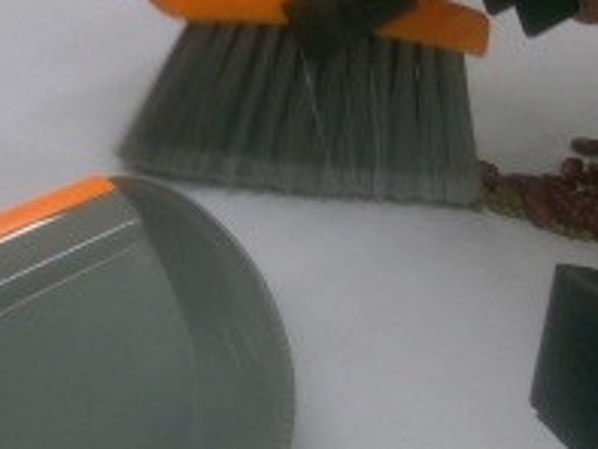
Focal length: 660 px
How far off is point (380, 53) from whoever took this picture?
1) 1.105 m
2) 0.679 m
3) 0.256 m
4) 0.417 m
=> 3
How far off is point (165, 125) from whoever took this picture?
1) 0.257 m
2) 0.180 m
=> 1
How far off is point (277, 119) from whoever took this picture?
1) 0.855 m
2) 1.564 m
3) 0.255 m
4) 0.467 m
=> 3
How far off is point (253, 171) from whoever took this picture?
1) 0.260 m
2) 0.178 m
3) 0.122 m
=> 1
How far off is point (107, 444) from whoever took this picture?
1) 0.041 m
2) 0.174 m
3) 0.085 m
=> 2
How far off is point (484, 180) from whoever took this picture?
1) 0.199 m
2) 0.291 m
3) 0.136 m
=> 2
